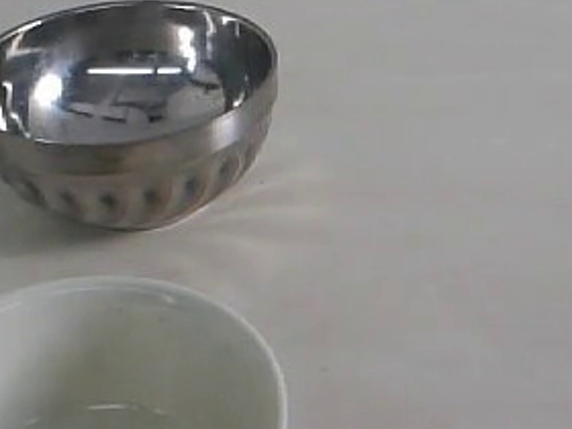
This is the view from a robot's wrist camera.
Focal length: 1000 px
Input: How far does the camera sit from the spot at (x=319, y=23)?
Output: 641 mm
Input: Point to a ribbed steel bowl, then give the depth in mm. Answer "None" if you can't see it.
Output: (x=119, y=109), 472 mm
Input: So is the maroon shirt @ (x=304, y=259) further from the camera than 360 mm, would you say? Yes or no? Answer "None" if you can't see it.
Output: None
